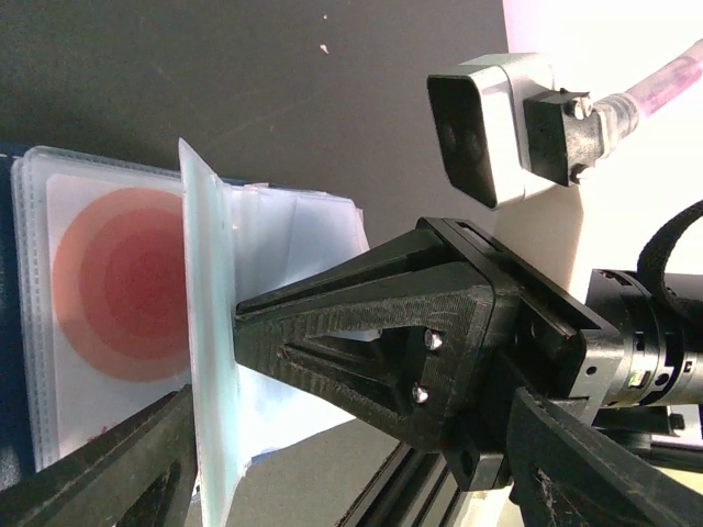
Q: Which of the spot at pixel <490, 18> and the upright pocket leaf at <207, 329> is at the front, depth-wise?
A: The upright pocket leaf at <207, 329>.
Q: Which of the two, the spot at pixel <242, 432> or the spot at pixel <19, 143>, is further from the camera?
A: The spot at pixel <242, 432>.
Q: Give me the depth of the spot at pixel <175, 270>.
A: Roughly 0.133 meters.
